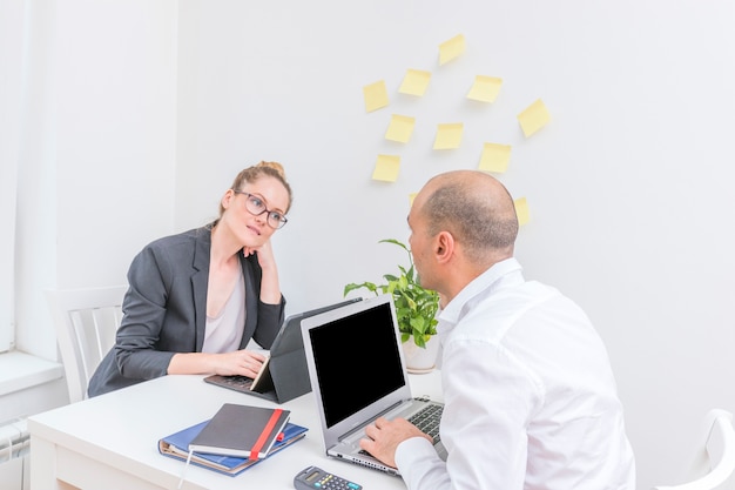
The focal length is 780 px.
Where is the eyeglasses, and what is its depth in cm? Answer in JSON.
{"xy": [261, 208], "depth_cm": 183.1}
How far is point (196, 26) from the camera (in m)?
2.280
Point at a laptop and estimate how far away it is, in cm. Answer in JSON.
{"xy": [362, 376], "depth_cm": 142.0}
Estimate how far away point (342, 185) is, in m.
2.044
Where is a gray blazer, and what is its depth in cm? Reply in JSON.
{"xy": [175, 310], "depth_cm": 177.6}
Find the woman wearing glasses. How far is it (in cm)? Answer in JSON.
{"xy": [206, 292], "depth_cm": 179.8}
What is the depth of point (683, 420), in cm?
164.5
